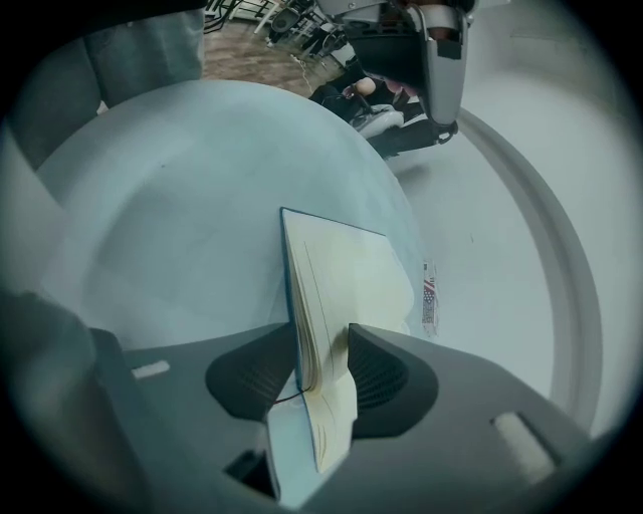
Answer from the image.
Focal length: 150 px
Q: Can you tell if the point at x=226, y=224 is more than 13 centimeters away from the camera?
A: No.
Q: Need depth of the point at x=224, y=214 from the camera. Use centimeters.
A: ~7.8 centimeters.
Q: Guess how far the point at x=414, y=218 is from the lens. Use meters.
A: ~0.537 meters.
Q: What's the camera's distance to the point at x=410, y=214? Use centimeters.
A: ~48.8 centimeters.
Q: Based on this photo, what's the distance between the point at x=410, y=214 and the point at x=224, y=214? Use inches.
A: ~22.3 inches.
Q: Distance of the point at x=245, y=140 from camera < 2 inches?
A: No.
